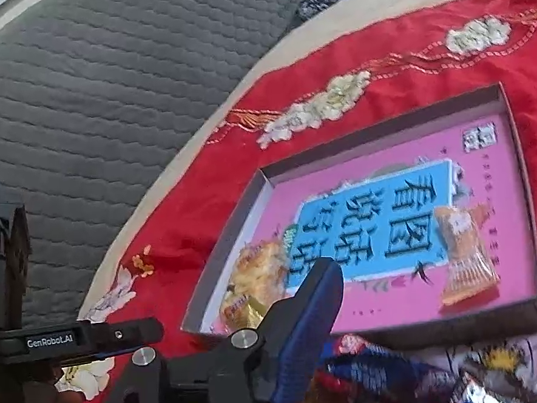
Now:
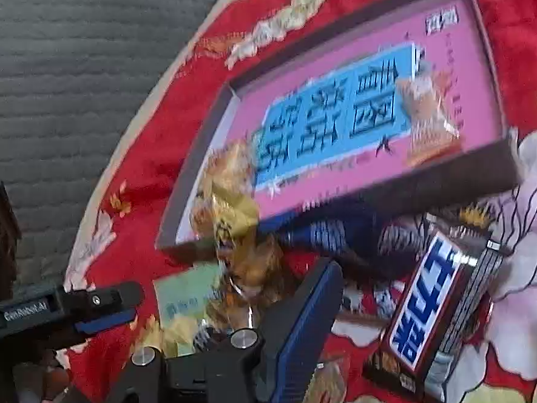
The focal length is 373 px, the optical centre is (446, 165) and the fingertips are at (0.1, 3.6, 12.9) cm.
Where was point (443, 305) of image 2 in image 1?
out of view
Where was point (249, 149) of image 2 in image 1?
[282, 249]
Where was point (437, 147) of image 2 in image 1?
[473, 288]
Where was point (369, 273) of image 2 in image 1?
out of view
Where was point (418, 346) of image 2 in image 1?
out of view
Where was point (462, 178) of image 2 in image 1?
[495, 319]
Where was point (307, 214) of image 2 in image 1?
[349, 354]
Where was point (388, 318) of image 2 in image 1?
out of view
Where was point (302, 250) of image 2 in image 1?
[341, 381]
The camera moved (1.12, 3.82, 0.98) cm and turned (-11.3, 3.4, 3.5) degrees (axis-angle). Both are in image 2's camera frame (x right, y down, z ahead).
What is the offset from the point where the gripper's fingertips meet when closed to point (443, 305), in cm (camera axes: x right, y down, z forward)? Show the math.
In image 1: out of view, so can't triangulate
Depth: about 14.1 cm
Right of the camera: about -0.1 cm
Down from the camera: about 5.6 cm
Offset = (right, down, depth) - fingertips = (-0.1, 5.6, 14.1) - (0.1, 3.6, 12.9) = (-0.2, 2.0, 1.2) cm
Between the fingers? no
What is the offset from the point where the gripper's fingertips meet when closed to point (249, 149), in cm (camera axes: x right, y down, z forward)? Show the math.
In image 1: (282, 249)
Lens distortion: too large to triangulate
Depth: about 28.9 cm
Right of the camera: about -16.9 cm
Down from the camera: about -1.4 cm
Offset = (right, down, depth) - fingertips = (-16.9, -1.4, 28.9) - (0.1, 3.6, 12.9) = (-17.0, -5.0, 16.0) cm
Between the fingers? no
